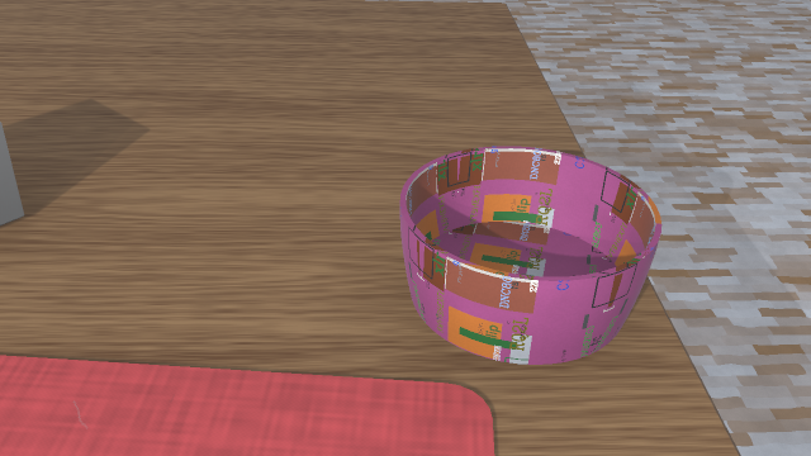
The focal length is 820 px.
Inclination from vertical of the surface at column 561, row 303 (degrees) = 5
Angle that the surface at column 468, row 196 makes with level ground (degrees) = 82
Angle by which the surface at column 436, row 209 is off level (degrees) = 82
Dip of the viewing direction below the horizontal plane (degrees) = 32
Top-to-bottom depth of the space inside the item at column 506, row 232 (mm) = 31
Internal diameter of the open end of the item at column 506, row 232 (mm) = 85
